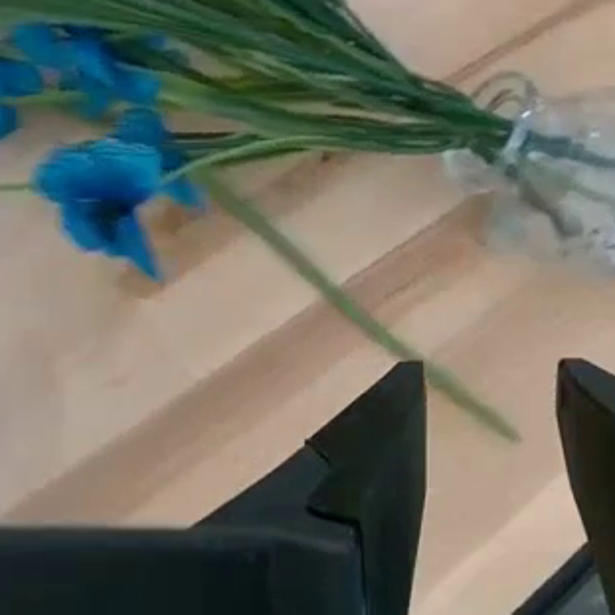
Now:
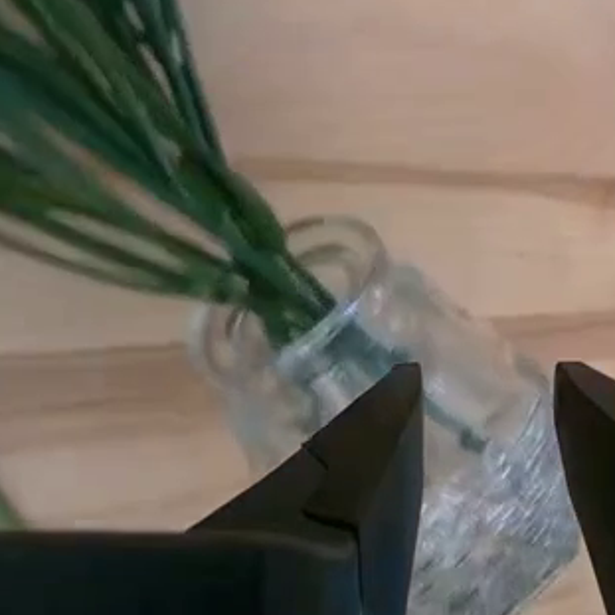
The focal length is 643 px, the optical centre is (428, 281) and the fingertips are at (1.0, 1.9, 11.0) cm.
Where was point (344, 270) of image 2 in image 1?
[514, 101]
